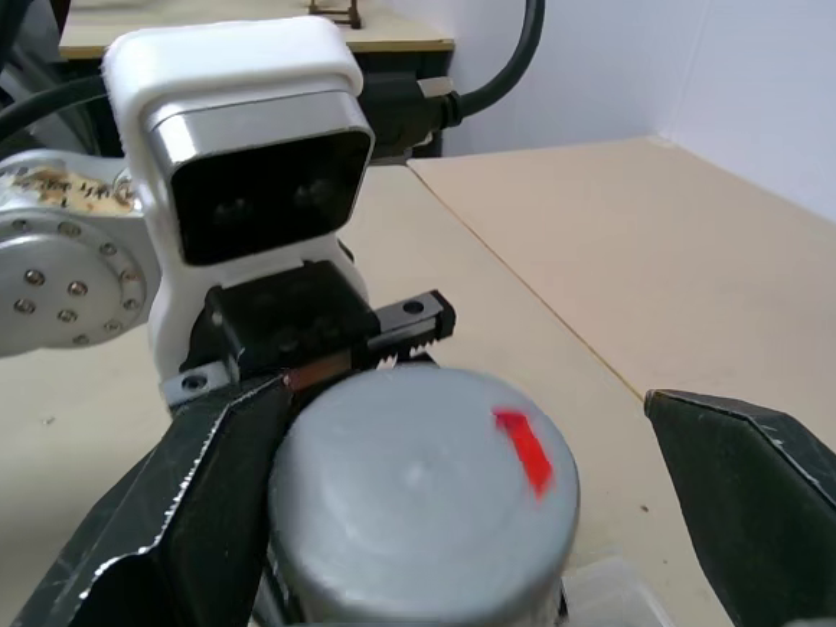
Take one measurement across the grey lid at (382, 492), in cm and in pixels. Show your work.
Real size ≈ 4.5 cm
Edge pixels: (270, 484), (577, 508)
Size in the image = √((577 - 270)² + (508 - 484)²) = 308 px
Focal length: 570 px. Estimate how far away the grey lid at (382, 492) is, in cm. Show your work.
Distance from the camera = focal length · real size / size in the image = 570 · 4.5 / 308 = 8.3 cm
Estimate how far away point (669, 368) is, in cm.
39.0
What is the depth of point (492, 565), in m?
0.073
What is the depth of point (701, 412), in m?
0.085
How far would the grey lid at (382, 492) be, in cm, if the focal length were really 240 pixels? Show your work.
Distance from the camera = focal length · real size / size in the image = 240 · 4.5 / 308 = 3.5 cm
